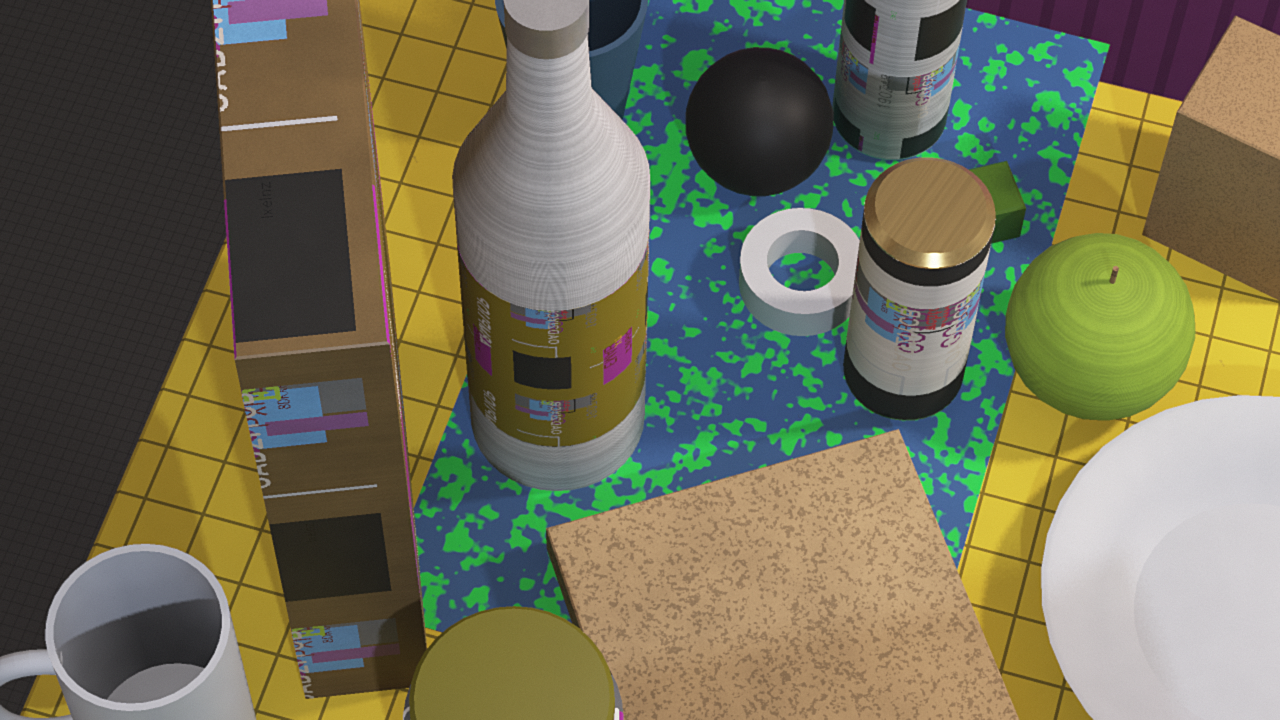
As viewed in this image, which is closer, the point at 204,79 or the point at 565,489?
the point at 565,489

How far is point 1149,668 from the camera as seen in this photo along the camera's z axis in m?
1.27

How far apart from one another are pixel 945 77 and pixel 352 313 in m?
0.41

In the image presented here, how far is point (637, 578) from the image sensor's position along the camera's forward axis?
1268 mm

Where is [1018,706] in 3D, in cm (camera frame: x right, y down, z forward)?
(15.7, 14.4, 126.4)

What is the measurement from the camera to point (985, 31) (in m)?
1.44

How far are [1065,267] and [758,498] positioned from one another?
0.16m

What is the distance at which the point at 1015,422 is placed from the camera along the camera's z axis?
1.33 m

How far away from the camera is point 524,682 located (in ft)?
3.77

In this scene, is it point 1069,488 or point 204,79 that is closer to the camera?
point 1069,488

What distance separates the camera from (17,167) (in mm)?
2366

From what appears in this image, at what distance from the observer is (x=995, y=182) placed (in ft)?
4.47

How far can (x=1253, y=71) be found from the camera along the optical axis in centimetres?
130.6

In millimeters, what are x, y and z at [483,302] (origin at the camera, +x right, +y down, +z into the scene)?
(-61, -23, 1198)

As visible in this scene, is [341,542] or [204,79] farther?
[204,79]

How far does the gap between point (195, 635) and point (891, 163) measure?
393mm

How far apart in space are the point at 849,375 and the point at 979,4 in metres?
0.65
